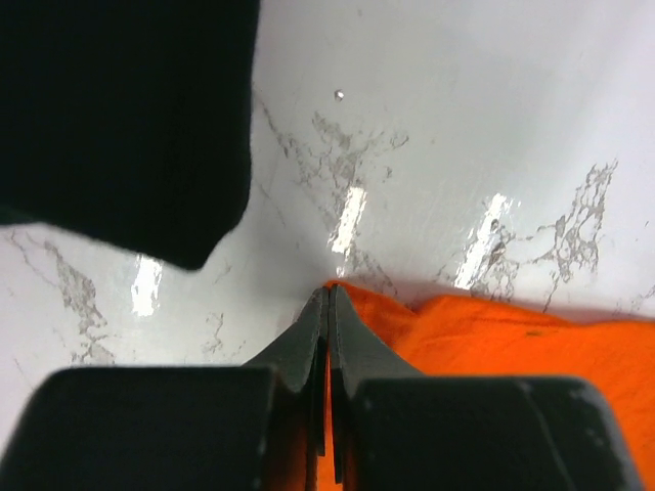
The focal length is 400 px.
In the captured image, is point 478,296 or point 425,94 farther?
point 478,296

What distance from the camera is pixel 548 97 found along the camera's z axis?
0.14 metres

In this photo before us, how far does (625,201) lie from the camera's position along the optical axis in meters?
0.16

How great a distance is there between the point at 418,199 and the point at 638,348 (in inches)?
5.85

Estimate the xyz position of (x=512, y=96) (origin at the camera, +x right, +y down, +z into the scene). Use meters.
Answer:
(0.062, -0.052, 0.137)

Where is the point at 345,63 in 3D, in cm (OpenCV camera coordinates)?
(0.4, -5.6, 12.3)

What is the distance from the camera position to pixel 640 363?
0.20 metres

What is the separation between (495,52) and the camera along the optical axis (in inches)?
5.11

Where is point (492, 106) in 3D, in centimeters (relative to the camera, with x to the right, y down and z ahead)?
(5.5, -4.8, 13.7)

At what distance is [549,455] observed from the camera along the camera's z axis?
0.097ft

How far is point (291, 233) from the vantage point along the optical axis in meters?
0.14

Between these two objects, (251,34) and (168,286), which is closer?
(251,34)

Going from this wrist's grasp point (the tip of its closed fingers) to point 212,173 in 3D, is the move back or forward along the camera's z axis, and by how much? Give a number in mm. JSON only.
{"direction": "back", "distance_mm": 22}

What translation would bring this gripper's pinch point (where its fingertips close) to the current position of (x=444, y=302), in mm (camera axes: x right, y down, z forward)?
(47, 4, 13)

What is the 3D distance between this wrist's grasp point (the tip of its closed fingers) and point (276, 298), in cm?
2.0

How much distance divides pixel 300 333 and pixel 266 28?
8.7 cm

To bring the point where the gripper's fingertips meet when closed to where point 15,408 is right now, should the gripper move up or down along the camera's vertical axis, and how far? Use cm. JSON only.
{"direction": "down", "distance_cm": 4.2}

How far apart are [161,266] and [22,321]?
0.05 meters

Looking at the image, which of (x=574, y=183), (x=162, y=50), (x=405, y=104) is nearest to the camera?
(x=162, y=50)

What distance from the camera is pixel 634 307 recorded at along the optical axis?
0.19 meters

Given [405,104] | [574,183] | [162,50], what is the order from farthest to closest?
[574,183] > [405,104] > [162,50]

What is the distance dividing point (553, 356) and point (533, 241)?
6.2cm

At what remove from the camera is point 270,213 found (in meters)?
0.14

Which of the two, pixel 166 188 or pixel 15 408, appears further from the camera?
pixel 15 408

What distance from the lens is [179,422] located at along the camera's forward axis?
0.03 metres

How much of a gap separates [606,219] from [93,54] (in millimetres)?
193
